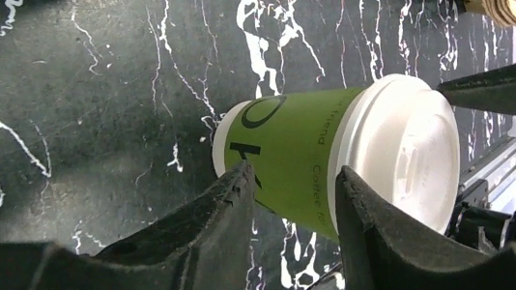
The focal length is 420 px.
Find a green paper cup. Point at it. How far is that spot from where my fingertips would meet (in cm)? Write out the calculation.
Where the fingertips would meet: at (292, 171), depth ≈ 14.9 cm
Green paper cup: at (380, 128), depth ≈ 16.7 cm
Forward = object depth - fingertip depth = 16.7 - 14.9 = 1.8 cm
Right of the fingertips ≈ 3.4 cm
Down from the fingertips ≈ -1.5 cm
Total distance = √(forward² + right² + down²) = √(1.8² + 3.4² + (-1.5)²) = 4.1 cm
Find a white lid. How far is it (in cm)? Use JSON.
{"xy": [399, 151], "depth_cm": 16.3}
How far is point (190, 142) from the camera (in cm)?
23.4
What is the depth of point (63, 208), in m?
0.188
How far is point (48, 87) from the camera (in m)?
0.180
